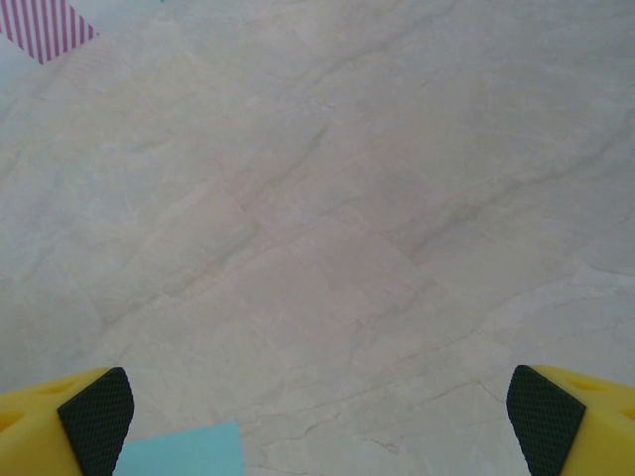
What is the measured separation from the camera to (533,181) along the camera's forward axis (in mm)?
257

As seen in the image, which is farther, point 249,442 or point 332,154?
point 332,154

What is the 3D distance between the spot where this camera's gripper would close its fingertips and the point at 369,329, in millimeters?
172

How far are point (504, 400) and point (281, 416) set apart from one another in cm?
13.8

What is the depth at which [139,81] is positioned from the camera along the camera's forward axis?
406mm

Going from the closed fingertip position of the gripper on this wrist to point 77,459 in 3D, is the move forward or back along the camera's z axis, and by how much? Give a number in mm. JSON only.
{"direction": "back", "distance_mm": 18}

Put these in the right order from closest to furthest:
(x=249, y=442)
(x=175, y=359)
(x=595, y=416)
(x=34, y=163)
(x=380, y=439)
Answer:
(x=595, y=416) < (x=380, y=439) < (x=249, y=442) < (x=175, y=359) < (x=34, y=163)

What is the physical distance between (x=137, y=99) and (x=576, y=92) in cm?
38.8

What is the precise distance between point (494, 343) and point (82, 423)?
0.731 feet

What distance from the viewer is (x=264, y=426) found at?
10.19 inches

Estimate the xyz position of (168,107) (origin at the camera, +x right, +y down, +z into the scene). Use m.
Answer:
(-0.142, -0.130, 0.381)

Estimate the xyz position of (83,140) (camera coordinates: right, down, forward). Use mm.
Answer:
(-239, -104, 403)

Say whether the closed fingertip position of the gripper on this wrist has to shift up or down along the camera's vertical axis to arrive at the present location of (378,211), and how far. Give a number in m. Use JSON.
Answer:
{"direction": "up", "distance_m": 0.055}

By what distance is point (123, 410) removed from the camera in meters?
0.091

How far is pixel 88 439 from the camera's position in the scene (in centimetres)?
7.8

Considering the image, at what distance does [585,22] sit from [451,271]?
0.210 meters

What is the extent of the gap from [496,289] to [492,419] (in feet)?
0.251

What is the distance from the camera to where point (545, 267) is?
0.783 ft

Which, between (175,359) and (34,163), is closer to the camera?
(175,359)

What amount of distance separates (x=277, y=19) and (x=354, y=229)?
23.4cm

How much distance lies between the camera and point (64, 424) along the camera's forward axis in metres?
0.071

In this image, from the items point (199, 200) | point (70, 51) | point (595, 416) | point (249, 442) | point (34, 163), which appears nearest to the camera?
point (595, 416)

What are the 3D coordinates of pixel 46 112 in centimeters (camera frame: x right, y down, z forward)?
(-30.2, -14.4, 43.7)

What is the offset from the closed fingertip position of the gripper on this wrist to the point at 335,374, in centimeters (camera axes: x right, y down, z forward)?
(1.4, 5.4, 16.3)

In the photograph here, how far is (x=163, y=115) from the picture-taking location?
0.379 m

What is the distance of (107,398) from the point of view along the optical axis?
8.5cm

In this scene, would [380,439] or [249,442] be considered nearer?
[380,439]
